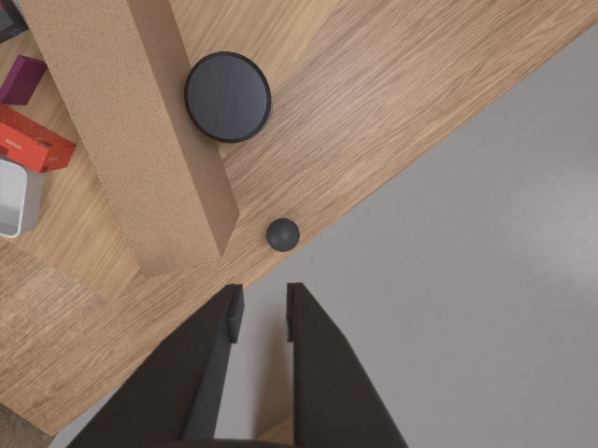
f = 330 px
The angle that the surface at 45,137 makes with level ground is 90 deg.
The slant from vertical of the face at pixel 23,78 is 0 deg.
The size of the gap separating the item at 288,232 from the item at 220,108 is 10.3 cm.
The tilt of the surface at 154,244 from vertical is 90 deg.
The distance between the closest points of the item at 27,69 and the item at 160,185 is 7.8 cm.
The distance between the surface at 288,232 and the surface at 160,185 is 16.9 cm.
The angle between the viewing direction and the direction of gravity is 18 deg.
